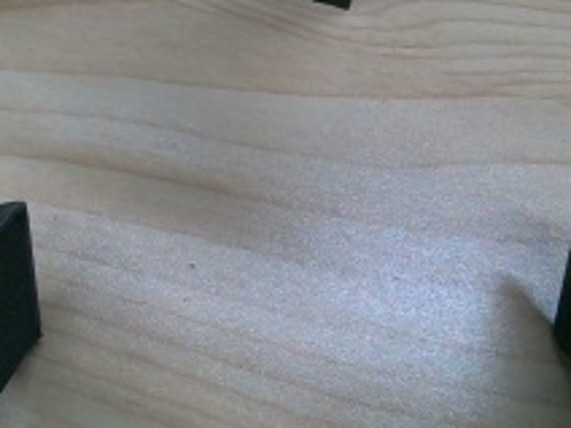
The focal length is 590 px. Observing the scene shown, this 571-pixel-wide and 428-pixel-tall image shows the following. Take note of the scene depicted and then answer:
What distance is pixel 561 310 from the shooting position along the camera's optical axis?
0.346 ft

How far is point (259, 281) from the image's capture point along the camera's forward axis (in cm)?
13.0

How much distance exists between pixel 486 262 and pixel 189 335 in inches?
2.67

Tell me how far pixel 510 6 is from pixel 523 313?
0.293 ft

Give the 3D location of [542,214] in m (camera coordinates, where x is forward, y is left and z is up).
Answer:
(0.141, -0.060, 0.000)

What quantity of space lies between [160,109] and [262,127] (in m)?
0.027

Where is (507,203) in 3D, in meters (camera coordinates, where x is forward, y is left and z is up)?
(0.142, -0.052, 0.003)

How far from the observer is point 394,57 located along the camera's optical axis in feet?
0.519

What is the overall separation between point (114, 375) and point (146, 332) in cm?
1.1

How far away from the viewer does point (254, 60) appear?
0.156 meters

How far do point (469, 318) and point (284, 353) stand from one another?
41 mm

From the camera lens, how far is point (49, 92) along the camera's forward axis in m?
0.148

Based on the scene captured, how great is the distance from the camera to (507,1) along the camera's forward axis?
16.9 cm

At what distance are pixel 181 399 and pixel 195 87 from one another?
7.8 cm

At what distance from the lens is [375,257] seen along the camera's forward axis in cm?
13.4

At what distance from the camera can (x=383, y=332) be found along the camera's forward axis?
128 mm

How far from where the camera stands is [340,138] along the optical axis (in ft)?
0.482

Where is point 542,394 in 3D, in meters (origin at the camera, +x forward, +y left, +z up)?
(0.124, -0.052, -0.037)
